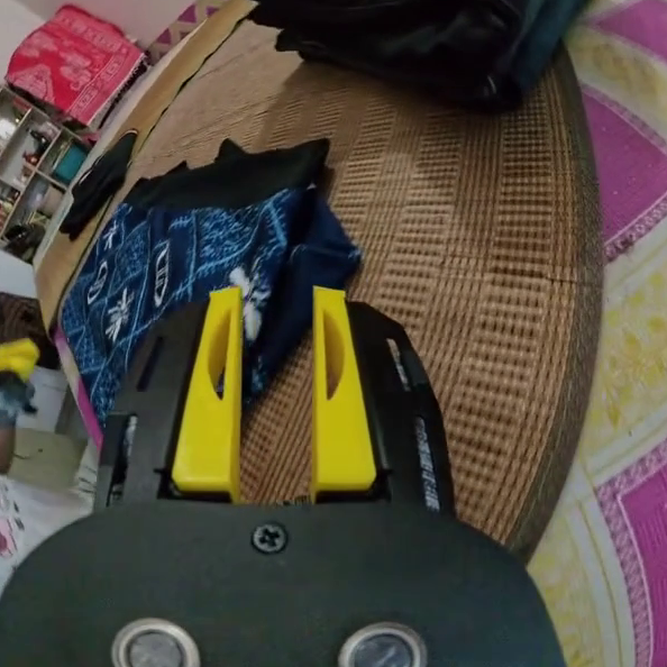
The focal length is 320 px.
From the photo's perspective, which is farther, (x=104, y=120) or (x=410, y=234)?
(x=104, y=120)

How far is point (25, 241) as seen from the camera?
1.581 metres

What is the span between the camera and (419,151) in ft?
0.771

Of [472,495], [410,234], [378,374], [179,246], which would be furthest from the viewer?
[179,246]

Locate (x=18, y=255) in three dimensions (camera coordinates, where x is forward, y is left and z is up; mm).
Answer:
(1632, 2466, 551)

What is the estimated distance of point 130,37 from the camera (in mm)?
1672

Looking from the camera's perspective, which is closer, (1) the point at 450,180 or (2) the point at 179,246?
(1) the point at 450,180

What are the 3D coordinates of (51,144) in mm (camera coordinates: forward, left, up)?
(1739, 2487, 1657)

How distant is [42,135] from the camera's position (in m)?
1.661

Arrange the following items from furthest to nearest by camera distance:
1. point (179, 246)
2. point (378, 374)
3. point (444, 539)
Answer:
1. point (179, 246)
2. point (378, 374)
3. point (444, 539)

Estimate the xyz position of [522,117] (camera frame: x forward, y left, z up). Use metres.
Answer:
(0.193, -0.159, 0.162)

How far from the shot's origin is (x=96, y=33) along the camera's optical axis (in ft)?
4.705

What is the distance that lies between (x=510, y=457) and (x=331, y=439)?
5.24 inches

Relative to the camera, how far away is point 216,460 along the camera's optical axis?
64 millimetres

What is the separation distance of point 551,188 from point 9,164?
352.9 centimetres

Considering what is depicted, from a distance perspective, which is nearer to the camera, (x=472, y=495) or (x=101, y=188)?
(x=472, y=495)

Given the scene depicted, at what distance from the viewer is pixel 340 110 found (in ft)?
0.975

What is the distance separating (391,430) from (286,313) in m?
0.174

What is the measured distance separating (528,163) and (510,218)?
0.162 ft

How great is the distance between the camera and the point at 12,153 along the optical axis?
1528mm

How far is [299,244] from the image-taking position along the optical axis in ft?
0.807

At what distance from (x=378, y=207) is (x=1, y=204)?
10.802 feet

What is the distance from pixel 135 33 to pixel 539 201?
11.446ft
